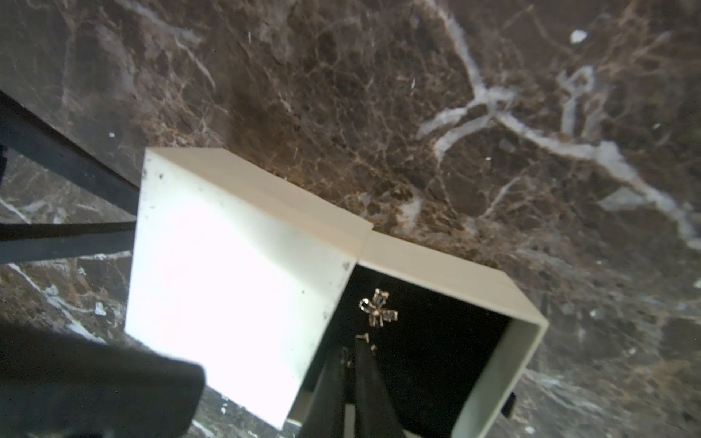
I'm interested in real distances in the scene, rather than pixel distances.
Query: how far apart the point at (340, 411) and the point at (136, 97)
Result: 15.4 centimetres.
Query: i need the depth for the point at (594, 369)
Result: 10.6 centimetres.
Query: The point at (594, 369) is how far from the point at (636, 22)?
Result: 12.3 centimetres.
Query: What's the length of the vector from the point at (134, 369) to the point at (548, 68)?
Result: 13.6 centimetres.
Query: Depth estimate for the point at (134, 369), please.
Result: 4.4 centimetres.
